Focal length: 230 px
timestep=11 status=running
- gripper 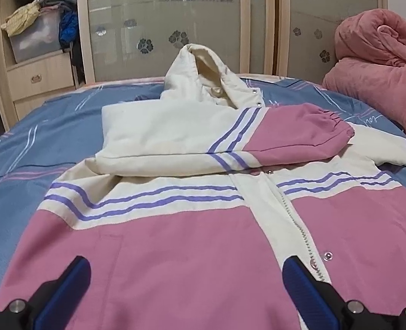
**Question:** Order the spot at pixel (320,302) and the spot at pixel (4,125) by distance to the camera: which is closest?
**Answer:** the spot at pixel (320,302)

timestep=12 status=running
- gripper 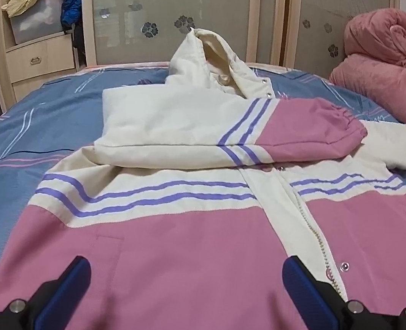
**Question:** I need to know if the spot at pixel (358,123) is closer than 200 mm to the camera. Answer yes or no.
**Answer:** no

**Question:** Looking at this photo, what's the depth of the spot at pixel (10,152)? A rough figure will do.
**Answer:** ~295 mm

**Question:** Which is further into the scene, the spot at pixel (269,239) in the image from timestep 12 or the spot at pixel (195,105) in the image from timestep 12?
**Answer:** the spot at pixel (195,105) in the image from timestep 12

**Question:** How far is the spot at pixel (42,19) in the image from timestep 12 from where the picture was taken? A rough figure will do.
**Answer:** ~822 mm

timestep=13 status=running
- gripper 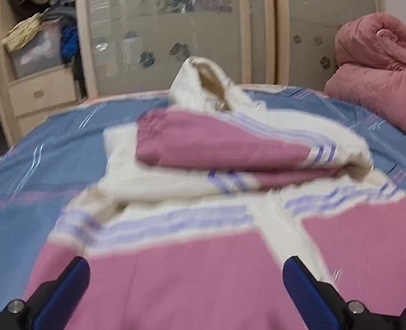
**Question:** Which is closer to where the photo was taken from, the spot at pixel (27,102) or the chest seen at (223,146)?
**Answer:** the chest seen at (223,146)

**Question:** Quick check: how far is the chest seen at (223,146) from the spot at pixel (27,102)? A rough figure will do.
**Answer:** ~1301 mm

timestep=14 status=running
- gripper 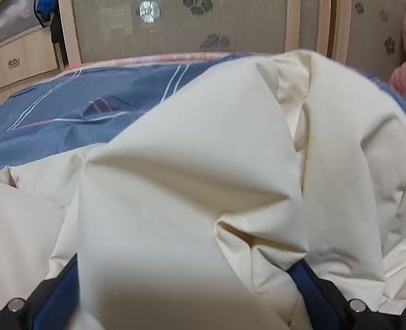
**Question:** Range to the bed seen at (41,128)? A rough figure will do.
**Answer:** ~234 mm

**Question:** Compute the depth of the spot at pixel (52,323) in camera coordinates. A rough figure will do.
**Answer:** ~56 mm

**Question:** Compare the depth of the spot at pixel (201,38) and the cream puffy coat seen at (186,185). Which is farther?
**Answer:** the spot at pixel (201,38)

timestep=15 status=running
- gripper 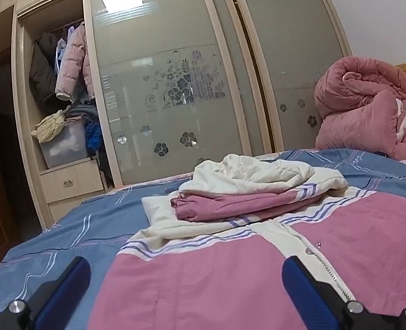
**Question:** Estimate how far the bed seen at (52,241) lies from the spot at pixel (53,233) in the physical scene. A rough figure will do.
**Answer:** ~57 mm

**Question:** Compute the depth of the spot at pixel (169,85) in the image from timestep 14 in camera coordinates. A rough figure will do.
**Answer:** ~352 mm

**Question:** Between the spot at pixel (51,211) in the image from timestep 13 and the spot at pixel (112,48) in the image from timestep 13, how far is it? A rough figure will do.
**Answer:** ~969 mm

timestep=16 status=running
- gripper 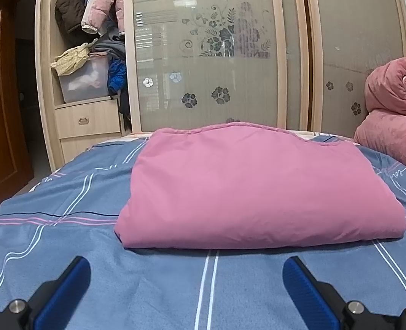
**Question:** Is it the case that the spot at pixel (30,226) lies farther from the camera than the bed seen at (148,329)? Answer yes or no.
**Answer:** yes

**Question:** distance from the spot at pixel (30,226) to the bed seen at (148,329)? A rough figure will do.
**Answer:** ~318 mm

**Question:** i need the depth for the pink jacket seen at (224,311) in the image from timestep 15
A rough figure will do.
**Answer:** ~195 mm

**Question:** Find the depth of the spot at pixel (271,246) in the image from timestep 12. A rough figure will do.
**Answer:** ~179 mm

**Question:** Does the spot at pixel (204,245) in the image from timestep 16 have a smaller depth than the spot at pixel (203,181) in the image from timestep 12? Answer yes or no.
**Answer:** no

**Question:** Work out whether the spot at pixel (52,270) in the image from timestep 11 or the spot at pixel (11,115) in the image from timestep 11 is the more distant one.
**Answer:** the spot at pixel (11,115) in the image from timestep 11

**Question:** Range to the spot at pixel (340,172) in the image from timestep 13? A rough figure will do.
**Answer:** ~352 mm

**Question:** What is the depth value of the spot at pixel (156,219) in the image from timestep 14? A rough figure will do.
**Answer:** ~78 mm

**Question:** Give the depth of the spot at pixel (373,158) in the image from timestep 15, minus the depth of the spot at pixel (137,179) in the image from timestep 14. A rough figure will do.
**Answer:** 634 mm

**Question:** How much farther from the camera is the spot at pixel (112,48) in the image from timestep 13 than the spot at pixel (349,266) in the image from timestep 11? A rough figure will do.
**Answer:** 792 mm

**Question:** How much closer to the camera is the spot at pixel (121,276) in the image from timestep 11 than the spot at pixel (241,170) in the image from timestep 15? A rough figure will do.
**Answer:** 396 mm

